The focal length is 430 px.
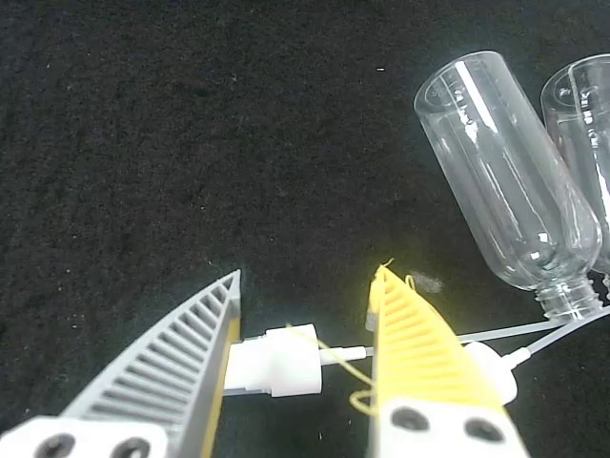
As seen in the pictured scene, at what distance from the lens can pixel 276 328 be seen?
0.163 meters

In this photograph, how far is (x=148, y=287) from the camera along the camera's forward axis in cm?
16.3

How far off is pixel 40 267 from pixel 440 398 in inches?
5.68

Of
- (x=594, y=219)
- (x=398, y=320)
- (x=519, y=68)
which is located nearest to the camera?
(x=398, y=320)

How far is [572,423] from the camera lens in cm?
16.3

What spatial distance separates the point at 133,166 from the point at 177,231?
1.36 inches

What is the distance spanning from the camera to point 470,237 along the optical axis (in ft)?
0.619

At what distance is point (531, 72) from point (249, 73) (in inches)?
5.90

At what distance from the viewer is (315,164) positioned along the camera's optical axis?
192 millimetres

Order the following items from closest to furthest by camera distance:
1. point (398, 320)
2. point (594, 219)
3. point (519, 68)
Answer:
point (398, 320)
point (594, 219)
point (519, 68)

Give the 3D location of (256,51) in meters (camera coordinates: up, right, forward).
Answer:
(0.083, -0.018, 0.212)

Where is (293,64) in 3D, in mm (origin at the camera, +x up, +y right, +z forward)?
(77, 0, 212)

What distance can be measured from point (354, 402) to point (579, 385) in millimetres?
91

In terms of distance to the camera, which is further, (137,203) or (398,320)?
(137,203)

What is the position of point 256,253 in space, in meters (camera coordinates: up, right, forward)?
(-0.013, -0.015, 0.173)

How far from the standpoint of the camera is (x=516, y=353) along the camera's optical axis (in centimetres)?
15.8

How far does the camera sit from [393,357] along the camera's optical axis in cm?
9.9

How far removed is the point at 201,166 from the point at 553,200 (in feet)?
0.449

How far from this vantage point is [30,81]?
189 millimetres

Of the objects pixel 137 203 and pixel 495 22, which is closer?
pixel 137 203

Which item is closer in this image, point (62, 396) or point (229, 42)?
point (62, 396)

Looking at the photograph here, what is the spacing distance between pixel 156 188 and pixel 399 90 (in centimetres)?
12.6

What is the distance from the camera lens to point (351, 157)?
0.196 m
